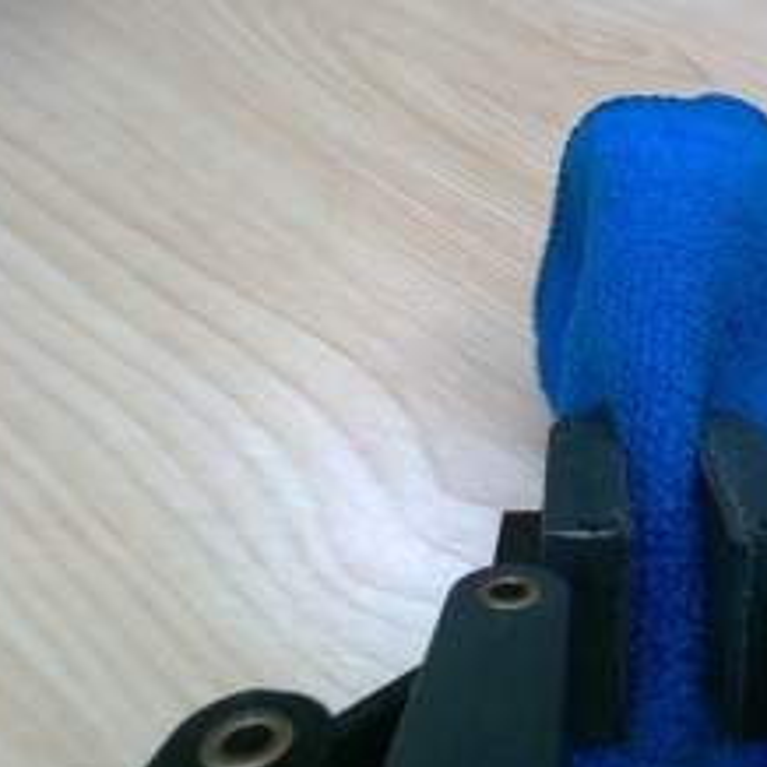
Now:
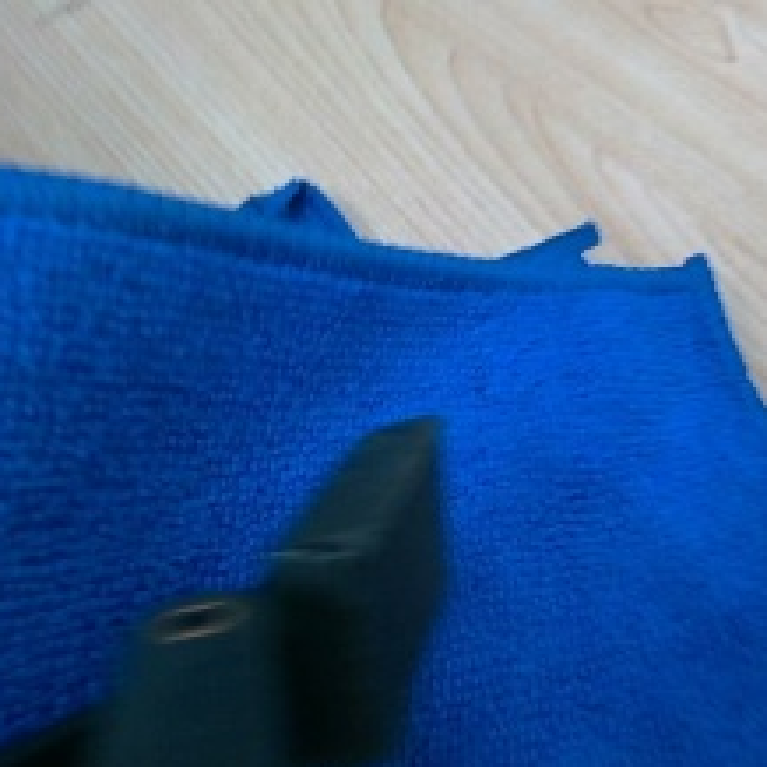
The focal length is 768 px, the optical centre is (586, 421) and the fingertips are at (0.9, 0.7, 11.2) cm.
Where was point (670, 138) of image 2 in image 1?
[424, 33]
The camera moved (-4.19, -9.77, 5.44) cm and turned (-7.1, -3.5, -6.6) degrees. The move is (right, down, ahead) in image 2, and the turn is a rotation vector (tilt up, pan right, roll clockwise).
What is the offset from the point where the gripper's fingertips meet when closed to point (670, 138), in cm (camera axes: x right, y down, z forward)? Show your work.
In image 1: (424, 33)
Lens distortion: small
With the camera's turn undone = (424, 33) rotated by (7.1, 3.5, 6.6) degrees = (516, -105)
Shift in y = -105 - 138 = -243 px
Pixels from centre = -105 - 421 = -526 px
Depth = (focal length · move down - pixels from centre · move ahead) / shift = (768 · (-9.77) - (-526) · 5.44) / (-243) = (-7503.36 - (-2861.44)) / (-243) = -4641.92 / (-243) = 19.1 cm
Right of the camera = (x - centre x) · depth / focal length = (670 - 586) · 19.1 / 768 = 2.1 cm
Down from the camera = (y - centre y) · depth / focal length = (138 - 421) · 19.1 / 768 = -7.0 cm
Offset = (right, down, depth) - fingertips = (2.1, -7.0, 19.1) - (0.9, 0.7, 11.2) = (1.2, -7.7, 7.9) cm
Is that point where the fingertips would close? no
